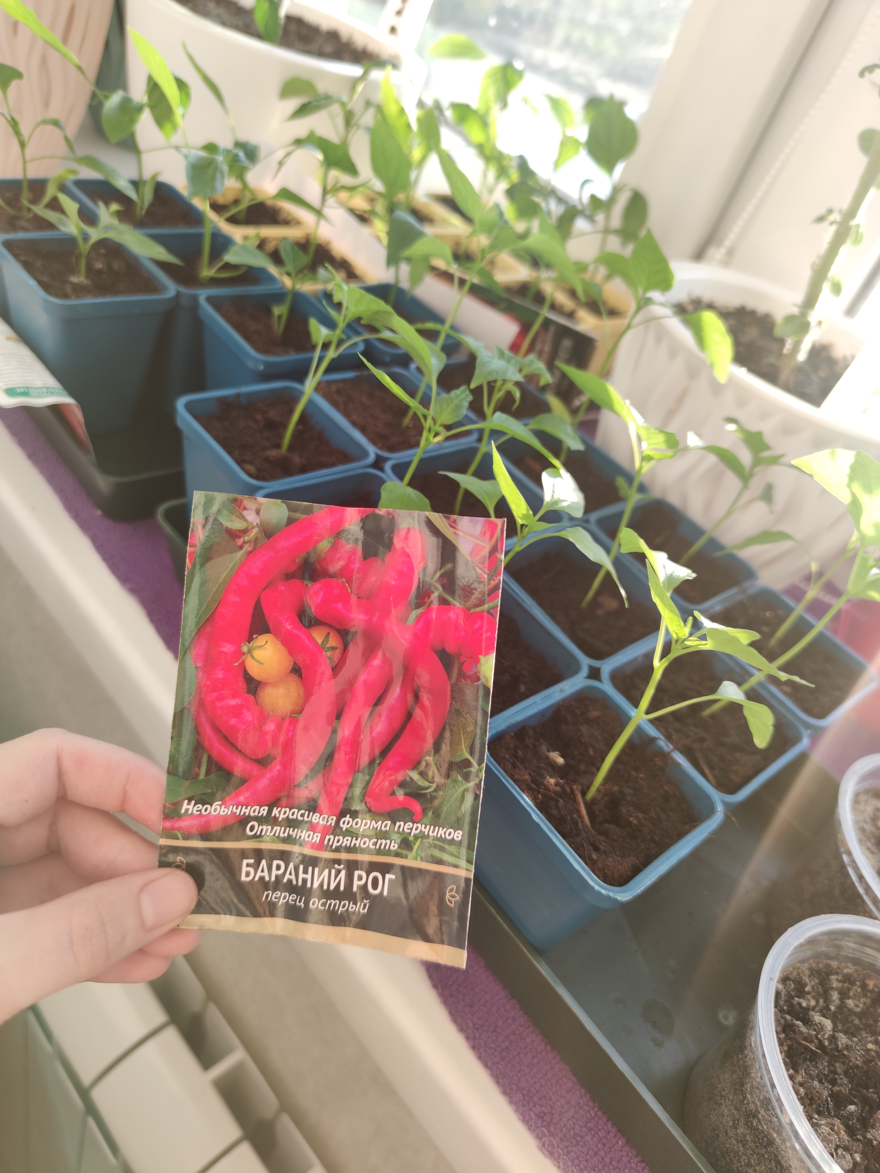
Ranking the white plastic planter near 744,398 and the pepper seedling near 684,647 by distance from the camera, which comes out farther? The white plastic planter is farther.
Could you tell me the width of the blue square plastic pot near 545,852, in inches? 3.3 inches, roughly.
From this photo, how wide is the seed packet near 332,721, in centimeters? Somewhere near 9.4 centimeters.
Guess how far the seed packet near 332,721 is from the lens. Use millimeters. Somewhere near 288 millimeters.
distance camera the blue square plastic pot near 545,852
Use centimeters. It's 33.4 centimeters away.
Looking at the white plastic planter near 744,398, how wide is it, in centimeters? Maybe 17.5 centimeters.
